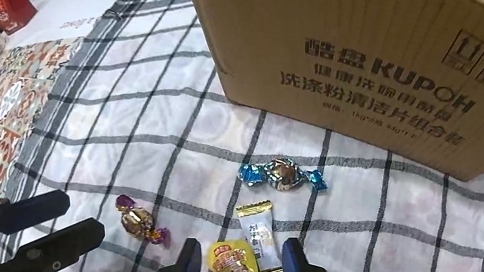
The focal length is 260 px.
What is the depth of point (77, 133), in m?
0.25
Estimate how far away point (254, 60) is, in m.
0.15
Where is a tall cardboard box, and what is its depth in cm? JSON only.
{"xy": [365, 24], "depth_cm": 9.4}
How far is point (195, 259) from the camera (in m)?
0.11
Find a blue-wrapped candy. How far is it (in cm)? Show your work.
Pixel: (283, 174)
Endpoints: (238, 174), (321, 174)
Span in the image = 321 - 238 = 83 px
True span ≈ 6.2 cm
Depth = focal length × true span / span in the image = 260 × 6.2 / 83 = 19.4 cm
